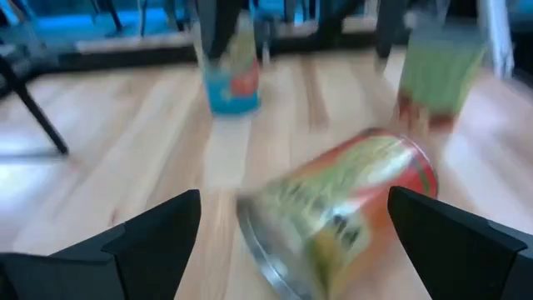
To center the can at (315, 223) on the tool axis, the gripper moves 1.0 centimeters right and 1.4 centimeters down.
